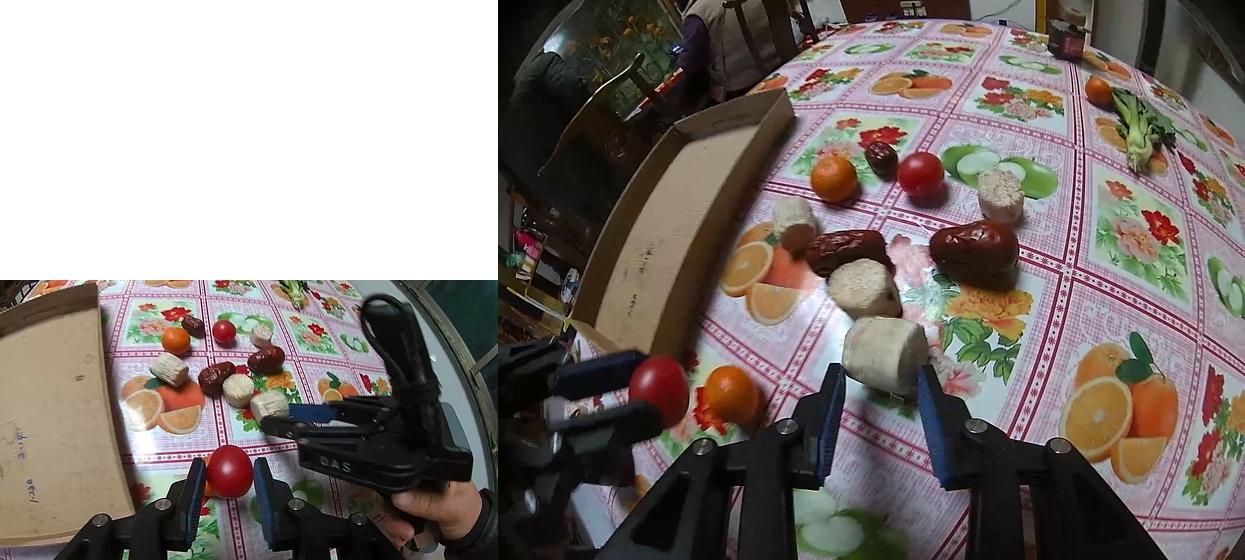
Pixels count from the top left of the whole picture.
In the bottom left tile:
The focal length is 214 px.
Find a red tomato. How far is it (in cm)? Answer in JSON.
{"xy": [229, 471], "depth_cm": 11.6}
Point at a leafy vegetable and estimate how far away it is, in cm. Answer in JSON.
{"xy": [292, 282], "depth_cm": 36.3}
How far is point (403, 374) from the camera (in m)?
0.081
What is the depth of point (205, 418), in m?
0.216
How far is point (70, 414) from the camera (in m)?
0.173
